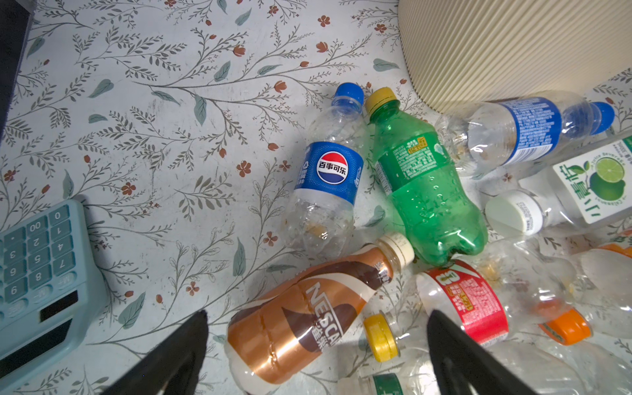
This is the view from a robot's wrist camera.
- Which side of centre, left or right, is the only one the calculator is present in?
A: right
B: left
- B
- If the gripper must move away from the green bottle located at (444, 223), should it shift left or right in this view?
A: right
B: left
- B
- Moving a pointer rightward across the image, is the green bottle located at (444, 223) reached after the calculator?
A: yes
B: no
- A
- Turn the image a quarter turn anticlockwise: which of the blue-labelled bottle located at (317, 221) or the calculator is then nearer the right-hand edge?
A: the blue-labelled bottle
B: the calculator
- B
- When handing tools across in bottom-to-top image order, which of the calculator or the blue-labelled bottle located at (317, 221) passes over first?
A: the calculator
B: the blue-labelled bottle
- A
